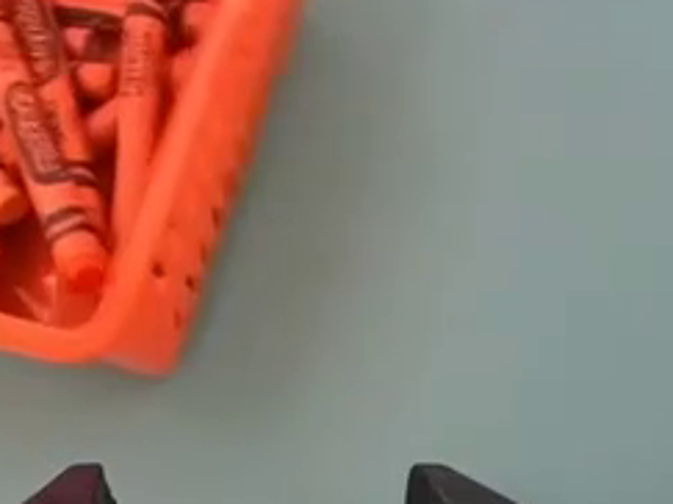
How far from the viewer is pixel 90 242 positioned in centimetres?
15.5

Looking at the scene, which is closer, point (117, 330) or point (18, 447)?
point (117, 330)

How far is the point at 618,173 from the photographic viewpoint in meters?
0.174

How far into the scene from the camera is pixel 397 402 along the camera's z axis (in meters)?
0.161

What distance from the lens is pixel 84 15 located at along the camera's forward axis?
0.639 feet

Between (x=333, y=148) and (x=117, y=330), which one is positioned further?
(x=333, y=148)

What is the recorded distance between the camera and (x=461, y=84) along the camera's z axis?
0.187 meters

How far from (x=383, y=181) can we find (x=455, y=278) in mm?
24

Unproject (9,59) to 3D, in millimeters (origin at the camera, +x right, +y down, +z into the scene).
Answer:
(-66, -39, 178)

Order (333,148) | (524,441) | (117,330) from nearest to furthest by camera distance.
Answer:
(117,330) < (524,441) < (333,148)

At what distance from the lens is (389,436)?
6.27 inches

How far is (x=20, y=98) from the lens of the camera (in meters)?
0.173

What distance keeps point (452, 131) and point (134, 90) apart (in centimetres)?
6.2

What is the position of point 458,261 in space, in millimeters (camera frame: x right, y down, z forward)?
(21, 2, 171)

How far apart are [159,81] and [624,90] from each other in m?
0.088

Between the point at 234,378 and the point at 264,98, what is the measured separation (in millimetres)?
57

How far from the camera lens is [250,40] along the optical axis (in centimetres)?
14.9

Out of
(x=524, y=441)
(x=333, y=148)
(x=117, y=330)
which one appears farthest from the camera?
(x=333, y=148)

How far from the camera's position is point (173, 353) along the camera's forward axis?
16.2 cm

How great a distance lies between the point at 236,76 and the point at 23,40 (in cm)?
6.4

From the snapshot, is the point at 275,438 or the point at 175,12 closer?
the point at 275,438

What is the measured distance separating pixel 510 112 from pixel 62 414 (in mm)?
104

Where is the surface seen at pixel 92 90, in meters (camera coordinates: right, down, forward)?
(-0.052, -0.034, 0.189)
